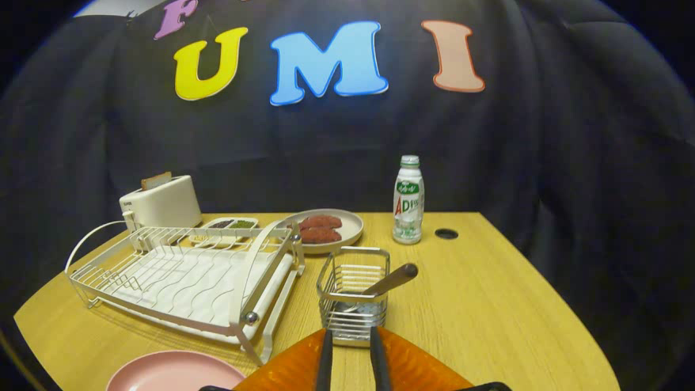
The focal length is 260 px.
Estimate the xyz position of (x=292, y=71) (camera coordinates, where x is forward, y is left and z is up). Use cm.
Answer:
(65.3, 15.4, 41.3)

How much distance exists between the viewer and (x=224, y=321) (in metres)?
0.277

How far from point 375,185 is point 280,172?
0.898 feet

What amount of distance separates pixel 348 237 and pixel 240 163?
0.433 meters

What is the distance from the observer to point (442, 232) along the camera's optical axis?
0.571 m

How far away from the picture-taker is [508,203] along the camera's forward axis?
0.705 meters

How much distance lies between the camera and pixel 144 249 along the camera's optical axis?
470 mm

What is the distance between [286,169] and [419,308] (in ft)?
1.852

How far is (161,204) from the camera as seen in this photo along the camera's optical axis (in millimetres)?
505

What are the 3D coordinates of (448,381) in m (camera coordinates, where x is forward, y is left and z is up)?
(0.069, -0.040, -0.080)

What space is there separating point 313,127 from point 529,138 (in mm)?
654

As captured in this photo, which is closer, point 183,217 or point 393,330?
point 393,330

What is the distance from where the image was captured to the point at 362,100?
652mm

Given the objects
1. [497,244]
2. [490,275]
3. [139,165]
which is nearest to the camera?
[490,275]

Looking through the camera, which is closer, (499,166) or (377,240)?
(377,240)

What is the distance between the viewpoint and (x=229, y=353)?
0.220 metres

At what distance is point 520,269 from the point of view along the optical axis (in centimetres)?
37.4

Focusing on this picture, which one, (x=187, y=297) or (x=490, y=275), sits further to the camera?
(x=490, y=275)

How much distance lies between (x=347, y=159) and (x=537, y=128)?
61.6 centimetres

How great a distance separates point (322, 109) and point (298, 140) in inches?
4.71

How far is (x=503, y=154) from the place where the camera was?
666mm

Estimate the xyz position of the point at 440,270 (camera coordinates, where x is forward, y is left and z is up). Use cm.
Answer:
(40.6, -16.0, -14.3)

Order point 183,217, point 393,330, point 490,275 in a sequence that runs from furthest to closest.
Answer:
point 183,217 → point 490,275 → point 393,330
